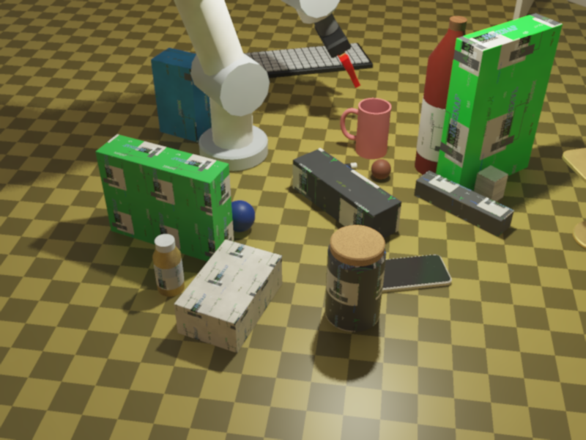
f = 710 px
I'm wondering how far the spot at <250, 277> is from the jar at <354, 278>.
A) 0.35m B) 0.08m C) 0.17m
C
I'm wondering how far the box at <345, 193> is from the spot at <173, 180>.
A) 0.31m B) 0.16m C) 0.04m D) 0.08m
A
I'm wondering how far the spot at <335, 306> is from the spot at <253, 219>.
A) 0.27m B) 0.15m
A
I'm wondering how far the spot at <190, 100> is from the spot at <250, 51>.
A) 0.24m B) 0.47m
B
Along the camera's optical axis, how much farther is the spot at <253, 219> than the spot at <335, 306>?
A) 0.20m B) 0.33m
A
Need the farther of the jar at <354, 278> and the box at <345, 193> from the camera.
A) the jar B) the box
B
